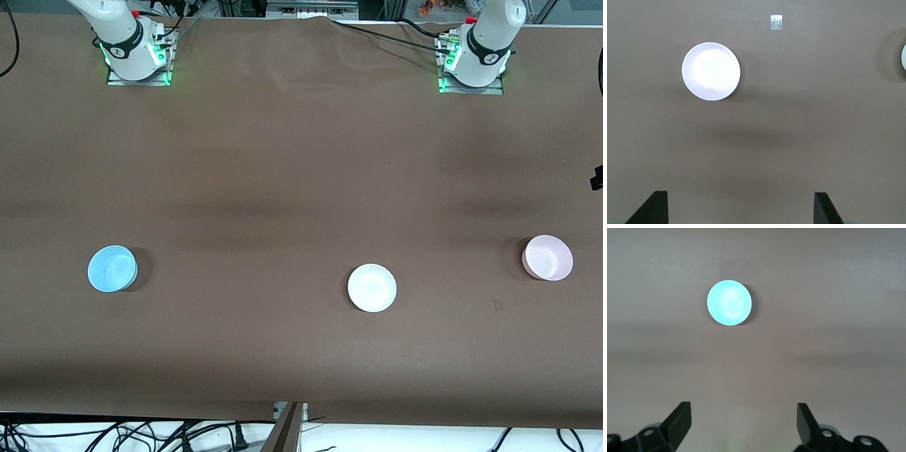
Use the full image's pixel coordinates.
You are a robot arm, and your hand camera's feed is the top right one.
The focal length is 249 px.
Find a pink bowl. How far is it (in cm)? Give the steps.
Position in the image: (712, 71)
Opposite edges: (711, 42), (711, 100)
Apparent span = 100 - 42 = 58 px
Actual span ≈ 12.2 cm
Distance = focal length · actual span / apparent span = 249 · 12.2 / 58 = 52.4 cm
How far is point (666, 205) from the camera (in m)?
0.147
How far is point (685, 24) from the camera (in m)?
0.530
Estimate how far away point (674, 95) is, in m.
0.564
